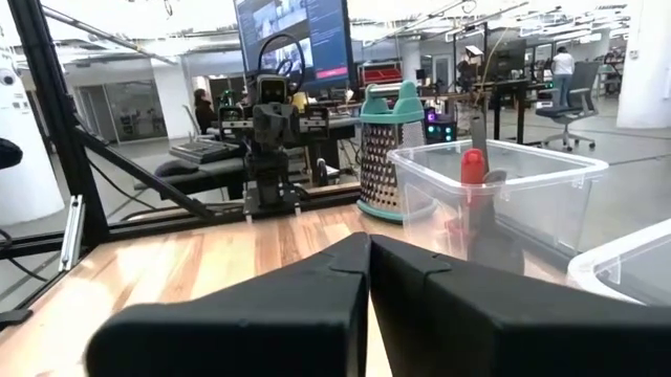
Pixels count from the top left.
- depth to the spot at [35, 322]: 0.4 metres
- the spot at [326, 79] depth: 1.1 metres
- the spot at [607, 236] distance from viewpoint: 2.2 metres
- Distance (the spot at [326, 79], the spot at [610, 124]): 5.9 metres
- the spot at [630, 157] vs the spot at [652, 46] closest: The spot at [630, 157]
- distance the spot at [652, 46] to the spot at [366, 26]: 3.8 metres
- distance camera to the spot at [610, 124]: 5.2 metres
